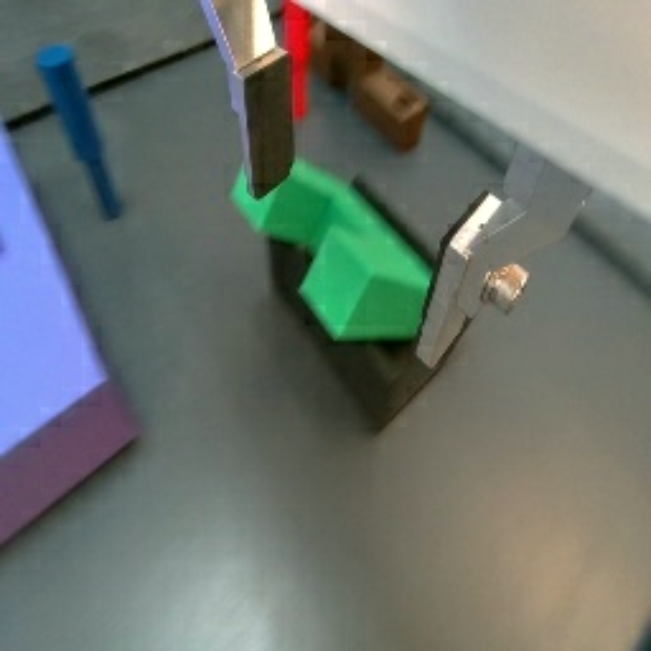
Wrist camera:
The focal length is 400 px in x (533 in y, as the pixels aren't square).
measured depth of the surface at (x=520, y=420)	255 mm
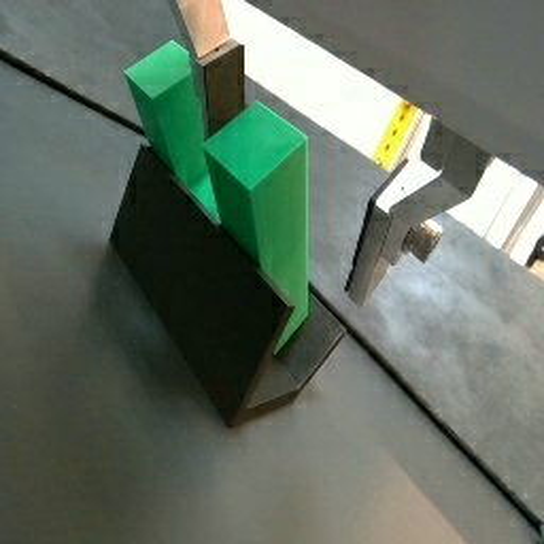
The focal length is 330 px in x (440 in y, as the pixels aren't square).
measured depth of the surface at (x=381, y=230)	106 mm
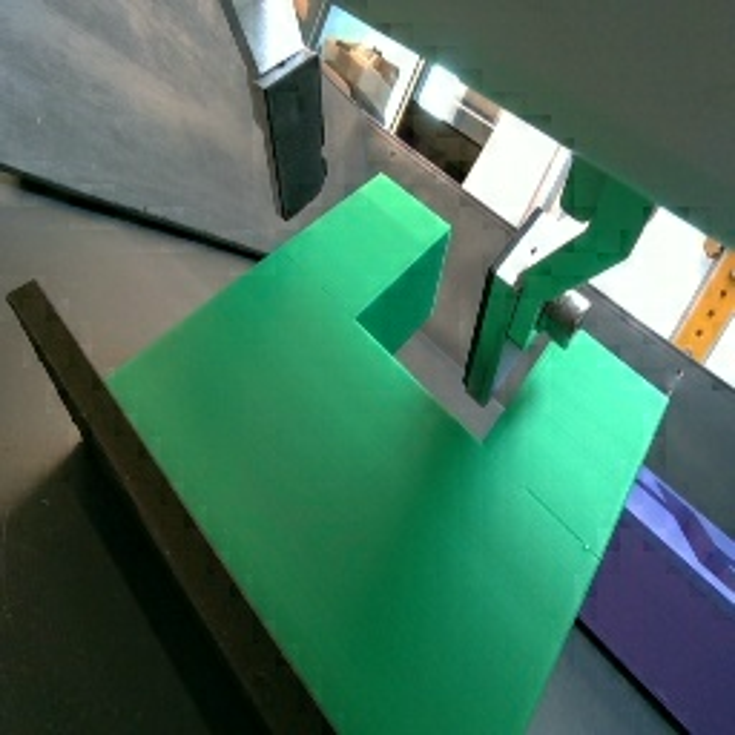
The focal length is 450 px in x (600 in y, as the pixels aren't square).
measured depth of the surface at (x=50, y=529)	104 mm
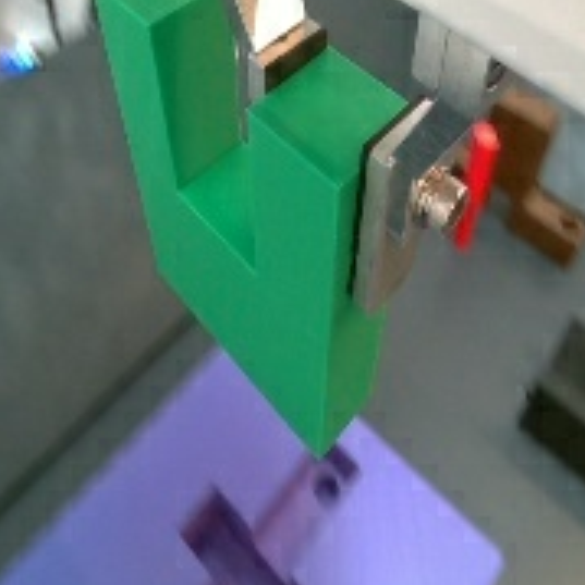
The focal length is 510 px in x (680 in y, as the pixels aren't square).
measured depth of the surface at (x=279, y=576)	331 mm
